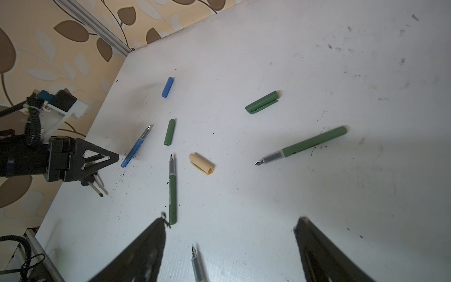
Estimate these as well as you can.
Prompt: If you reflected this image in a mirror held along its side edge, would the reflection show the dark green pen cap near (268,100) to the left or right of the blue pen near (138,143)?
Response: left

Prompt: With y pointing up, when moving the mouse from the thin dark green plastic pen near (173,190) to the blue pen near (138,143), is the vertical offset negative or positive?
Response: positive

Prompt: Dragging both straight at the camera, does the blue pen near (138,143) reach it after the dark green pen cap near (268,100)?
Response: yes

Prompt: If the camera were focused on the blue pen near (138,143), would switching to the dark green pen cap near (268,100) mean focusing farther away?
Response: no

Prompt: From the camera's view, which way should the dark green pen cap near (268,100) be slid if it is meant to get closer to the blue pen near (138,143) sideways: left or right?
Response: left

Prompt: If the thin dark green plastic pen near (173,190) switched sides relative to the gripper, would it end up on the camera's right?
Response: yes

